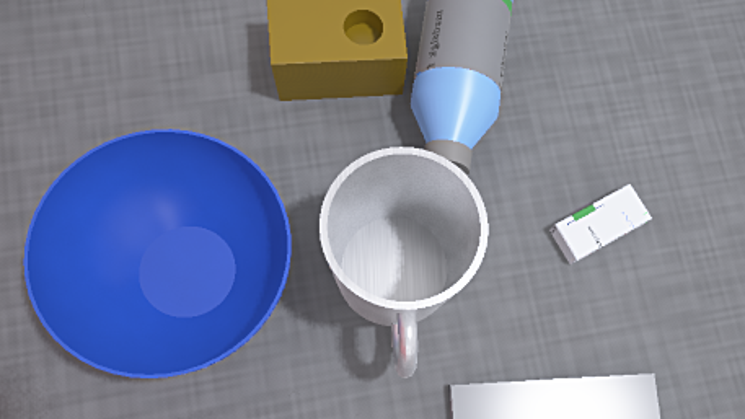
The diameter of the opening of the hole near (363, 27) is 2.5 centimetres.
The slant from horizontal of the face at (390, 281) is 0°.
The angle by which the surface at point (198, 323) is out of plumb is 51°.
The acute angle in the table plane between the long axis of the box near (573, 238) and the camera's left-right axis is 28°.
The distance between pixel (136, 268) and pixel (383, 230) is 15.2 centimetres.
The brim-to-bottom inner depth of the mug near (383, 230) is 9.4 centimetres.
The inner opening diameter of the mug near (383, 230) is 7.6 centimetres.
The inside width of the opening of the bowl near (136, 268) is 13.3 centimetres.
